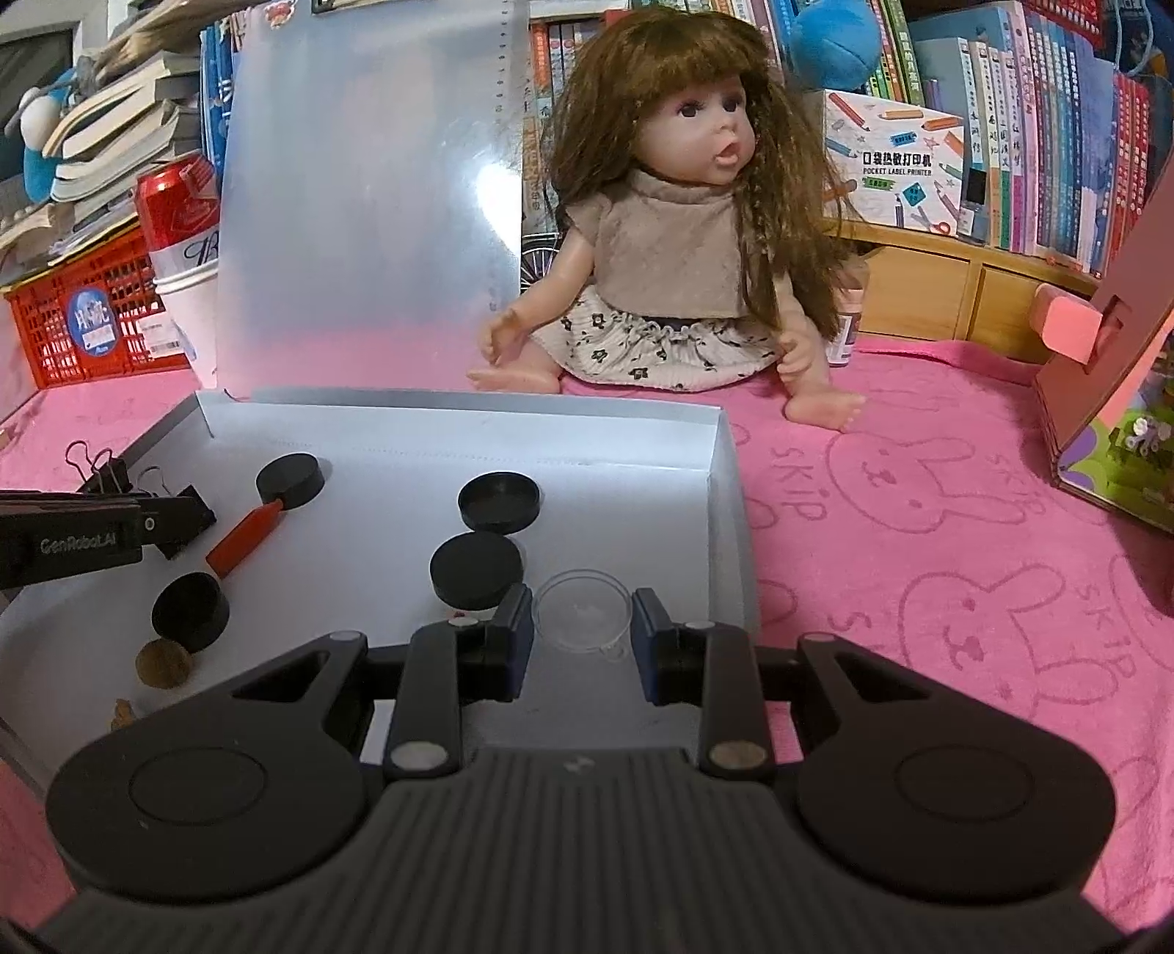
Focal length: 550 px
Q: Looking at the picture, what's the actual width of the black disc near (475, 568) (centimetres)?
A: 3
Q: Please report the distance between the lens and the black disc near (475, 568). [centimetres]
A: 19
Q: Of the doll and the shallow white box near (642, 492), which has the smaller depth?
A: shallow white box
